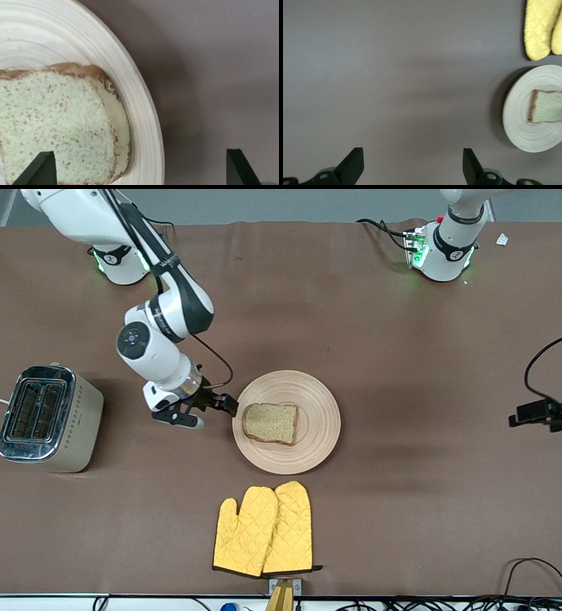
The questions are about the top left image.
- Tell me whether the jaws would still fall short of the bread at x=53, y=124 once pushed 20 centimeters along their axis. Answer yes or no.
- no
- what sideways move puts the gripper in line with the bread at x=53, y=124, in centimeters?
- 8.3 centimeters left
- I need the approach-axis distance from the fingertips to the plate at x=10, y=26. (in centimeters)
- 11.2 centimeters
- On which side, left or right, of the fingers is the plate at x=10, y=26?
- left
